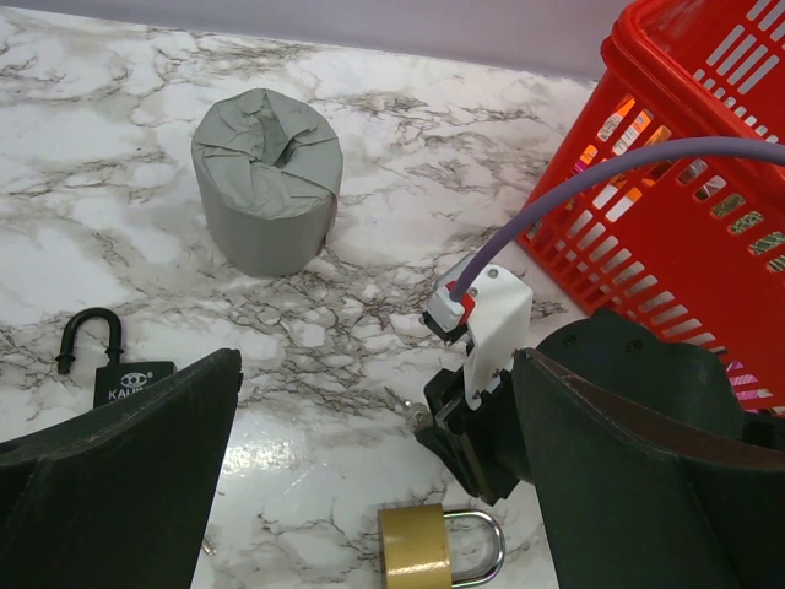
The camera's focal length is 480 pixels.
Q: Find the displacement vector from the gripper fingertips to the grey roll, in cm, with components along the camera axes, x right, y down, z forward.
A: [-8.3, -11.8, 18.6]
